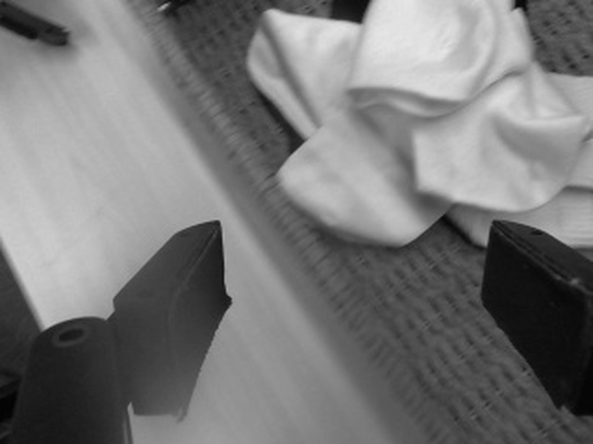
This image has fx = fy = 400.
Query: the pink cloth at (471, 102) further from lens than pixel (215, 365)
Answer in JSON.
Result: {"result": false}
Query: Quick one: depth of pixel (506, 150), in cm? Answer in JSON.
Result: {"result_cm": 18.8}
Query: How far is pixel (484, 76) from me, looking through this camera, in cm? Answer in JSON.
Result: {"result_cm": 18.1}
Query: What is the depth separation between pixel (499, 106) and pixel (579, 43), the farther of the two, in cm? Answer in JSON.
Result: {"result_cm": 4.9}
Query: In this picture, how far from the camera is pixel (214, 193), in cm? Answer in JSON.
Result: {"result_cm": 26.2}
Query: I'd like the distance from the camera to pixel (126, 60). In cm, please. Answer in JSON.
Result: {"result_cm": 28.9}
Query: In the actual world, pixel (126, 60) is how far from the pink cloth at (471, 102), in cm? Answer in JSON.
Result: {"result_cm": 23.4}
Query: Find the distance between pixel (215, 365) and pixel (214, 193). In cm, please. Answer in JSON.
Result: {"result_cm": 10.7}
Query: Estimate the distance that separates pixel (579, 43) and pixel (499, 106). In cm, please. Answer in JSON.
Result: {"result_cm": 10.5}
